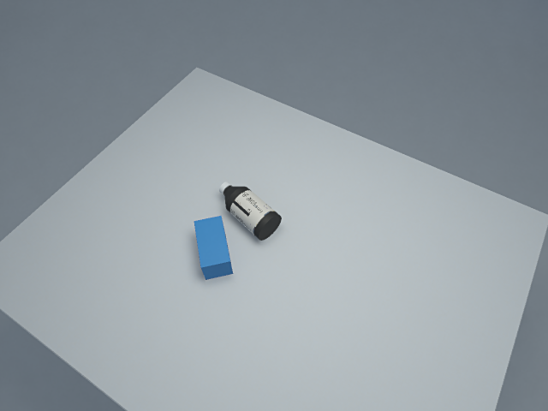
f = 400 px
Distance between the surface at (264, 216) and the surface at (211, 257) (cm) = 14.0
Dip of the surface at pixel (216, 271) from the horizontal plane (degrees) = 90
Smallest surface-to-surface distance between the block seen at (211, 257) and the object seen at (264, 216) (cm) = 2.9
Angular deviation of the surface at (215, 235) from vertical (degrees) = 90
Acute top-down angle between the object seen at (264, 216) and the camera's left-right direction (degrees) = 46
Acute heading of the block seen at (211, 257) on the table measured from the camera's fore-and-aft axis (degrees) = 12
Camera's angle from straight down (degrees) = 33
